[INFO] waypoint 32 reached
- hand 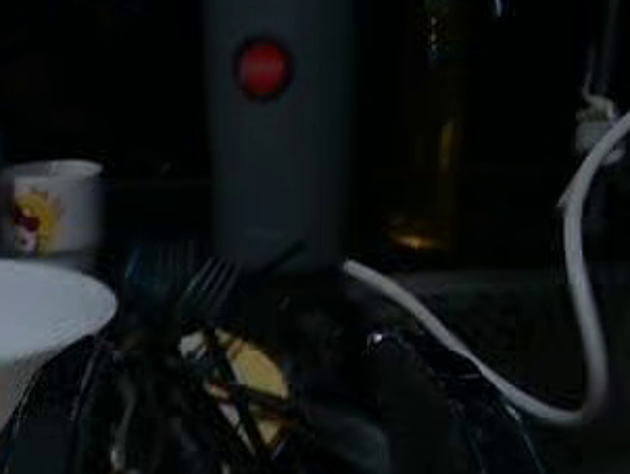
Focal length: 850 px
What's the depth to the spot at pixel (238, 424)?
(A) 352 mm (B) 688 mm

A

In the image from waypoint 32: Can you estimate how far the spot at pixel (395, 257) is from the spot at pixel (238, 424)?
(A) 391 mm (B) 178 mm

A

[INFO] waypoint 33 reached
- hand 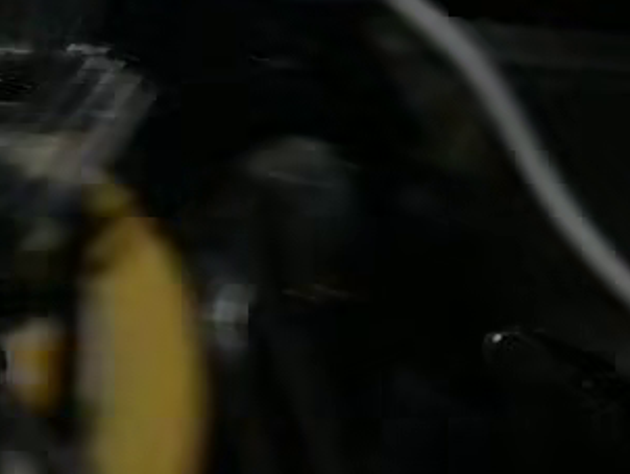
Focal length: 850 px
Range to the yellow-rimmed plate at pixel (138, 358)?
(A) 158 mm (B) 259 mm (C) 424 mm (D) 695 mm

A

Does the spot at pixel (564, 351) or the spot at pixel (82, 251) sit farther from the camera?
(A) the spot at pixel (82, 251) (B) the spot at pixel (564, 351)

A

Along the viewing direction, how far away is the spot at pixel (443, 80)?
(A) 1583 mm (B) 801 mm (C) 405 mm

C

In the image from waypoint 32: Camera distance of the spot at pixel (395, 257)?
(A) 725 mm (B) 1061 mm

A

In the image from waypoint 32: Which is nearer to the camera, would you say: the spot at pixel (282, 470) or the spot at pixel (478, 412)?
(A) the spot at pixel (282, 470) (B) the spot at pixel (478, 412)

B

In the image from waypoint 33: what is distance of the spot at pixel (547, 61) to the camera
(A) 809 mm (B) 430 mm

B

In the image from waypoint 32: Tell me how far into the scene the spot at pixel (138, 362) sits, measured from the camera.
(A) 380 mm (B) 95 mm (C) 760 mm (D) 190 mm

A

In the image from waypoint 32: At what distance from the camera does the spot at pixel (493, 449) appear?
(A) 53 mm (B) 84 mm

B

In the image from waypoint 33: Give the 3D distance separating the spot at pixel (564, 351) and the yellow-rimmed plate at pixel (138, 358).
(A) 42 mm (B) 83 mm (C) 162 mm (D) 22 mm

B

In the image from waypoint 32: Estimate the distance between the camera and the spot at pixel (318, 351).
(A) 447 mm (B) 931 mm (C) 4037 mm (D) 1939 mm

A

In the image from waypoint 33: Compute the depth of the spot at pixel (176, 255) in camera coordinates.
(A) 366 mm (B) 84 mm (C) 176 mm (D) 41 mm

C

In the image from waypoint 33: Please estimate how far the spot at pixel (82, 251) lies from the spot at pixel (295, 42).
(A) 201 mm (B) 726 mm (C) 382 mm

A

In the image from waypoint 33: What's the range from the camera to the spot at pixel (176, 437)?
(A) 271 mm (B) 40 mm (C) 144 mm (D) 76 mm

C

